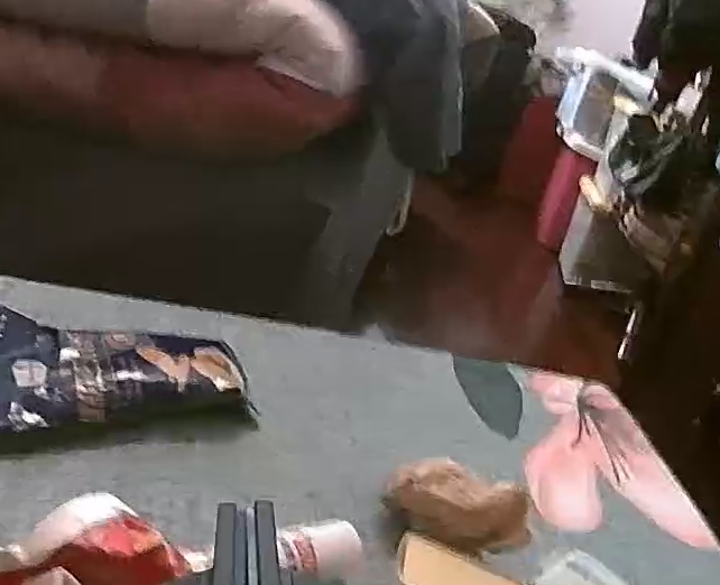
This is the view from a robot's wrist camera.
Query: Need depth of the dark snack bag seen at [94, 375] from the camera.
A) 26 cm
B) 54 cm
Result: A) 26 cm
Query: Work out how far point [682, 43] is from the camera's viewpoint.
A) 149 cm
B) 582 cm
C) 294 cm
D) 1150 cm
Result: A) 149 cm
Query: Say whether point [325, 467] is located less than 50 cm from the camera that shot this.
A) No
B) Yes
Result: B) Yes
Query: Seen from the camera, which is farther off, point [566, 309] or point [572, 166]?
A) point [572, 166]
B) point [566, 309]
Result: A) point [572, 166]
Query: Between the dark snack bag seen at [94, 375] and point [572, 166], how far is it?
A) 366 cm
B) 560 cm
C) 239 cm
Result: C) 239 cm
